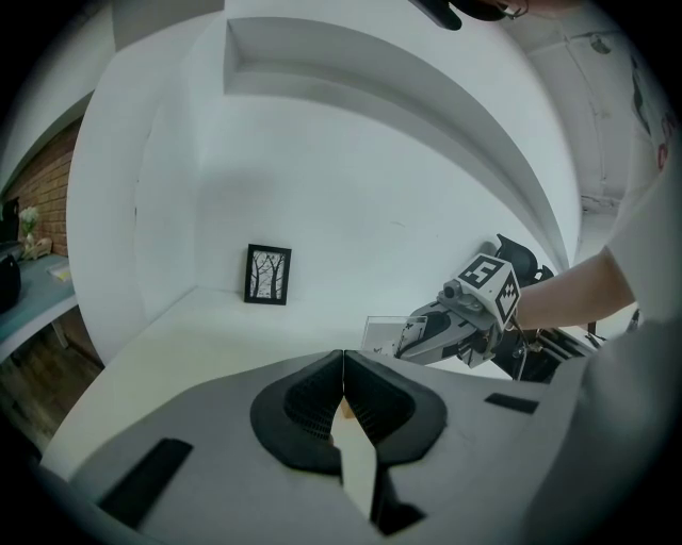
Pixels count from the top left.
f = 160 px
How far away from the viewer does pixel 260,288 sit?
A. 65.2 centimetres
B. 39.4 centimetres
B
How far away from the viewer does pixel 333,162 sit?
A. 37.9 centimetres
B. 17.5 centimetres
A
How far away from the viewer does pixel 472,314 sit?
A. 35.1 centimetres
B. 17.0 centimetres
B
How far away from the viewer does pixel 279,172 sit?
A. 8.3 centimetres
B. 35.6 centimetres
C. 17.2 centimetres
B
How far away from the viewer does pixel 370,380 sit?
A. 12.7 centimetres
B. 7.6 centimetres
B
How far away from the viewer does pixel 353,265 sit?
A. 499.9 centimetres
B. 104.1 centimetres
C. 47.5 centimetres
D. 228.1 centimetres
C
